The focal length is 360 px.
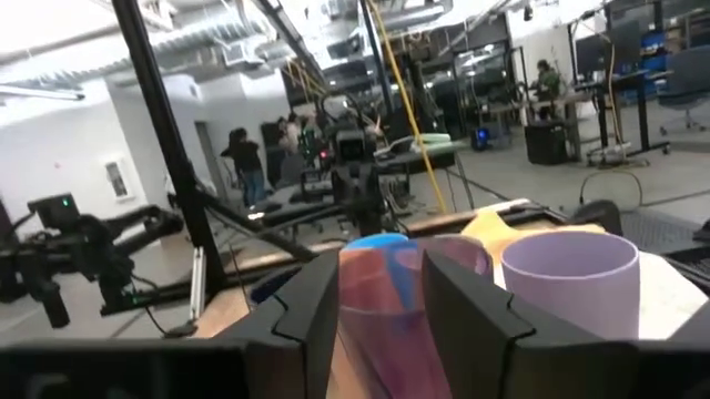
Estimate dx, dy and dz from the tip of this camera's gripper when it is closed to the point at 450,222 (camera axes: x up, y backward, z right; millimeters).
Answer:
(-28, -745, 223)

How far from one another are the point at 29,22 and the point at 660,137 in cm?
743.3

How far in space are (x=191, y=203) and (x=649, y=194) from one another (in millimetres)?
3516

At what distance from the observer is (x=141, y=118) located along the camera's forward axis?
16.374 feet

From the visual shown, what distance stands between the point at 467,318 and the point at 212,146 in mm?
5438

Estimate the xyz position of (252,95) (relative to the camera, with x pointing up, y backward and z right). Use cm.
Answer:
(148.3, -501.6, -138.3)

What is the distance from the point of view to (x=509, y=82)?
5208mm

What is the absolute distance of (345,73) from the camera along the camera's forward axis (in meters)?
4.97

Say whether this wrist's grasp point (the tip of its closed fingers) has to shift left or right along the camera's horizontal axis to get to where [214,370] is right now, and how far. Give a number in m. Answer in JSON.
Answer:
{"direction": "left", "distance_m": 0.024}

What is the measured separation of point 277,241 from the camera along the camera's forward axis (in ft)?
2.61

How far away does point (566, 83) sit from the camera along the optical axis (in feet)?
15.76

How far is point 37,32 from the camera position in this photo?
4.03 m

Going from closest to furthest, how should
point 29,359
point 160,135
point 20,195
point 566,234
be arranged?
point 29,359 → point 566,234 → point 160,135 → point 20,195

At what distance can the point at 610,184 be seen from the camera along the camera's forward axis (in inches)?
133.06

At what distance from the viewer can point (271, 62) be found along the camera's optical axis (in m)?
5.03

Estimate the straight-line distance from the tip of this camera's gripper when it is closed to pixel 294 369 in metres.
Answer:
0.06

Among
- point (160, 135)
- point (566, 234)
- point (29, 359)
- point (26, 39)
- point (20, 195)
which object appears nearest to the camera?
point (29, 359)

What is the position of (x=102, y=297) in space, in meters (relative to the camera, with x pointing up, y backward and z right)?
(-0.225, -0.848, -0.589)

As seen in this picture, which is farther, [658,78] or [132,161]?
[132,161]

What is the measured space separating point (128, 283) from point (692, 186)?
12.597ft

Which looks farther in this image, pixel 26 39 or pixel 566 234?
pixel 26 39

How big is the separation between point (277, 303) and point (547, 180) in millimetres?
4470

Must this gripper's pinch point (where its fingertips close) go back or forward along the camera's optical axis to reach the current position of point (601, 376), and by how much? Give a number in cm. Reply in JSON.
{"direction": "back", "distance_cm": 6.7}

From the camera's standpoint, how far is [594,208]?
675 mm

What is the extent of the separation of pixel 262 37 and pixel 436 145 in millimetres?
4532

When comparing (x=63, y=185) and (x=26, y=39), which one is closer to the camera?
(x=26, y=39)

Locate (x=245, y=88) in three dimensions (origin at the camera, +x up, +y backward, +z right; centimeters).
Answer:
(158.5, -499.5, -147.0)
